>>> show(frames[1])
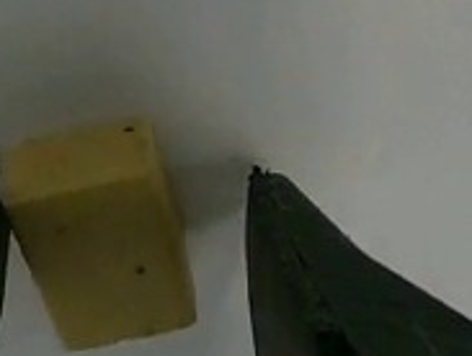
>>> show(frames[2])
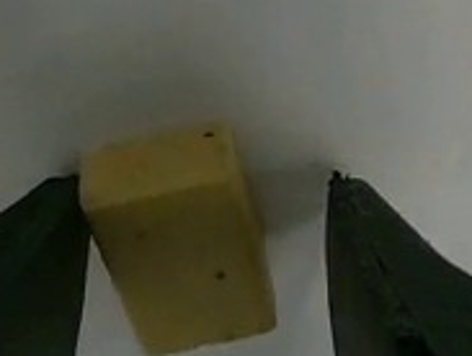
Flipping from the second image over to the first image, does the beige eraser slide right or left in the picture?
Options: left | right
left
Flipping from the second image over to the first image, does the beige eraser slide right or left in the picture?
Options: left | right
left
